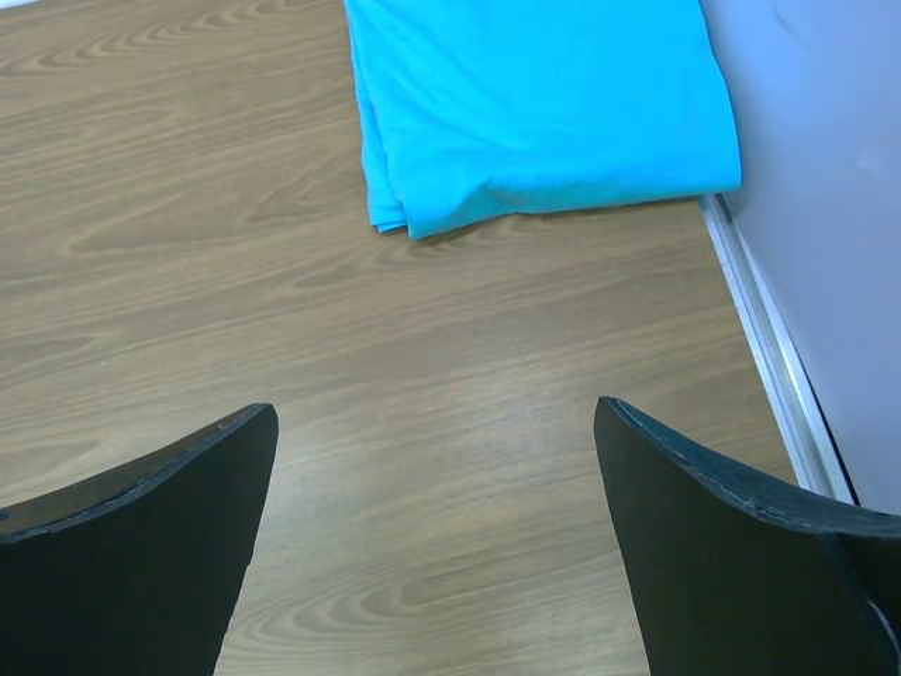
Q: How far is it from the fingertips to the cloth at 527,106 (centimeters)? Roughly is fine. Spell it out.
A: thirty-one centimetres
